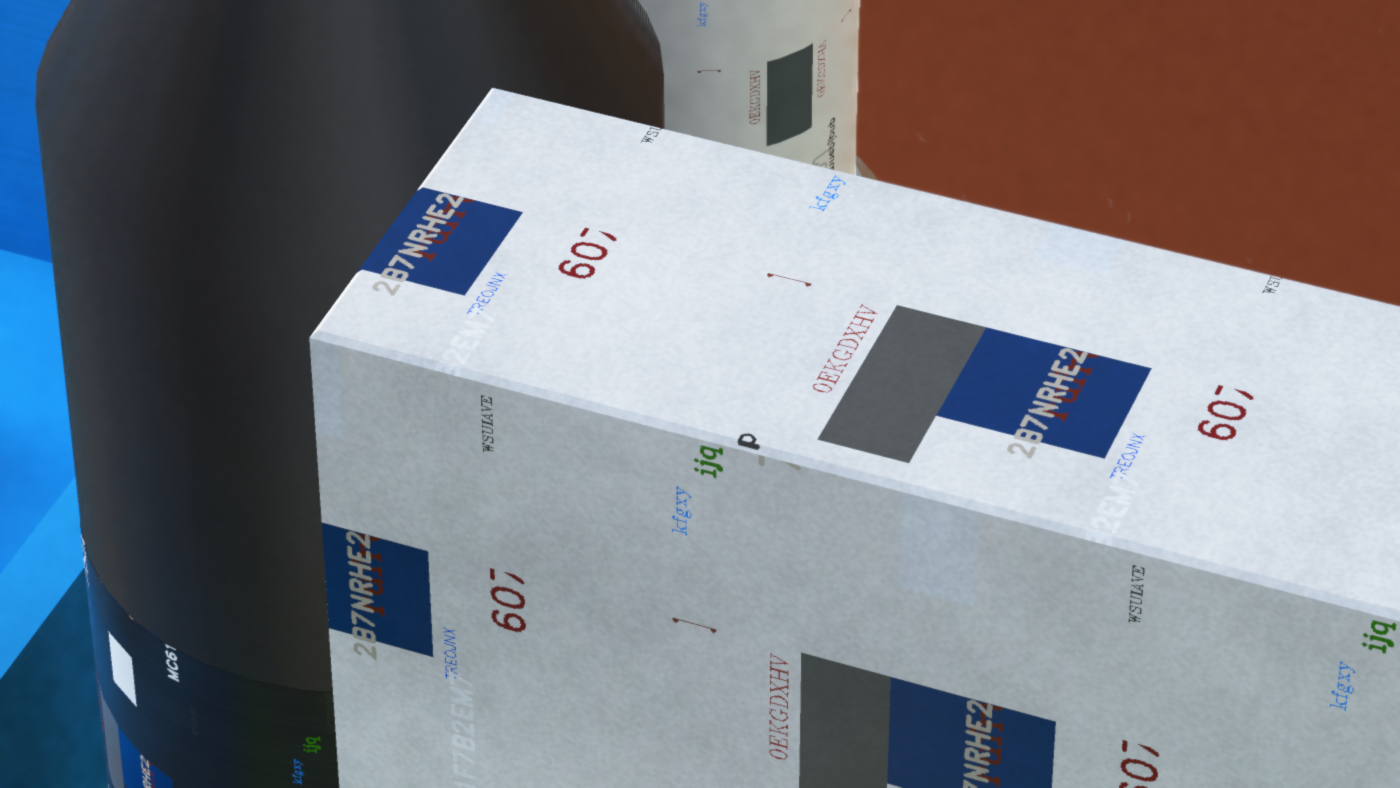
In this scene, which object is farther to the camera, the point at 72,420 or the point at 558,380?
the point at 72,420

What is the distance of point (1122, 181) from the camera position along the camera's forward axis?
2492 mm

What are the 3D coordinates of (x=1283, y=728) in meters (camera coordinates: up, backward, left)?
(-0.038, -0.566, -0.066)

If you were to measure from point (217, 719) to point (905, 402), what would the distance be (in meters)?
0.18

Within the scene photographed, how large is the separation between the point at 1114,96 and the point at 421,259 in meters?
1.97

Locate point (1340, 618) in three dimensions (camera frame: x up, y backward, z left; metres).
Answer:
(-0.025, -0.553, -0.071)

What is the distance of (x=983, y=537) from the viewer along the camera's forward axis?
1.856ft

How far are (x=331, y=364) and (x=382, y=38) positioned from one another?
0.268 feet

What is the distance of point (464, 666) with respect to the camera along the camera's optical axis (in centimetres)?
61.2

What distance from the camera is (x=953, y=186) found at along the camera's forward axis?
248.9 cm

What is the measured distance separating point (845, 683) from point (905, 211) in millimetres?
59

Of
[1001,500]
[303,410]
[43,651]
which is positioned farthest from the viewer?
[43,651]

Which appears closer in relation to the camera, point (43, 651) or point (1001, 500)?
point (1001, 500)

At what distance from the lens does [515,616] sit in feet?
1.98

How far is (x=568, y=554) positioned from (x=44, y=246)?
458 mm

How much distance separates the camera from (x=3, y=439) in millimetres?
991

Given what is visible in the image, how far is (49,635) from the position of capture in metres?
0.85

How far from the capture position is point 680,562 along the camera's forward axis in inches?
23.11

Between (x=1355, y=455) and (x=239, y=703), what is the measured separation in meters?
0.21

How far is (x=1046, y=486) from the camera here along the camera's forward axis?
56.6 centimetres

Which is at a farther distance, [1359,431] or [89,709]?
[89,709]

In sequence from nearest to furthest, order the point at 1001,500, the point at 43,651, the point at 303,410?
the point at 1001,500 → the point at 303,410 → the point at 43,651

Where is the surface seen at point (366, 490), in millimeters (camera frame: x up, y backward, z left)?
(-12, -600, 40)
